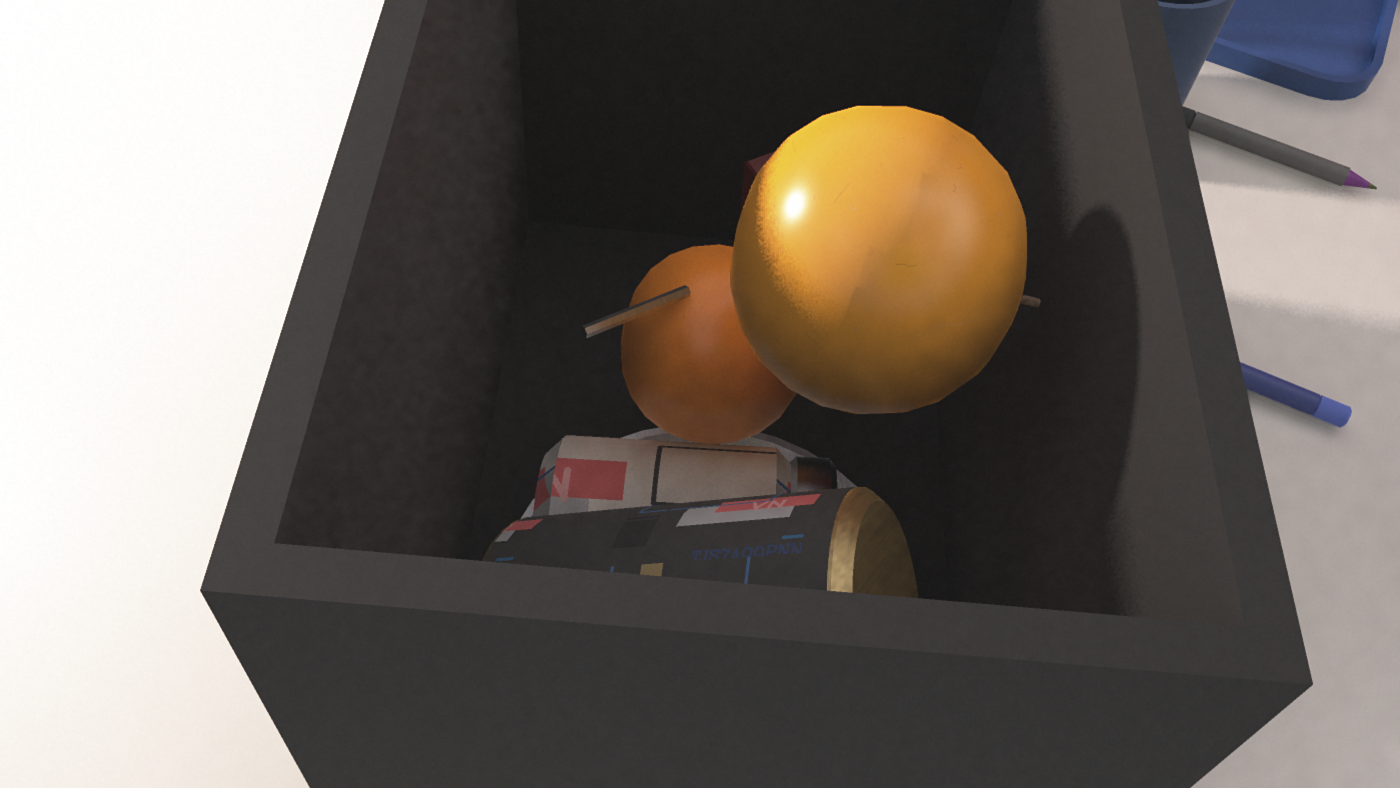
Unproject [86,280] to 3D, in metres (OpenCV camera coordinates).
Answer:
(-0.257, -0.048, 0.540)

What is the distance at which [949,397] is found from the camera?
50.7 centimetres

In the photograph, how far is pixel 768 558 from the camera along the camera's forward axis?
0.32 metres

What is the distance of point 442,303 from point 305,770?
13.9 centimetres

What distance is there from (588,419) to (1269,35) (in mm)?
435

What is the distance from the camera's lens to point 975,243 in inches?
12.19

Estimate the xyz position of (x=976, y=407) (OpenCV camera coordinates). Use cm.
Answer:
(9.9, 0.5, 46.1)

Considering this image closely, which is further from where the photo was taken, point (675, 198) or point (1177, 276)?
point (675, 198)

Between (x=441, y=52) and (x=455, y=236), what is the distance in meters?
0.06

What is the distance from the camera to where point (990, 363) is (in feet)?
1.46

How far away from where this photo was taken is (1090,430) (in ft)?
1.10

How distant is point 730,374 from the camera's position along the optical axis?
0.40 meters

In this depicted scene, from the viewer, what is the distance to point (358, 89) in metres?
0.30

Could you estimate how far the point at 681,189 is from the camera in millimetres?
549

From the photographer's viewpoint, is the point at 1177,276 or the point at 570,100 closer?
the point at 1177,276

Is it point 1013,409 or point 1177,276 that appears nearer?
point 1177,276

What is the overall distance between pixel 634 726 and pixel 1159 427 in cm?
13.3
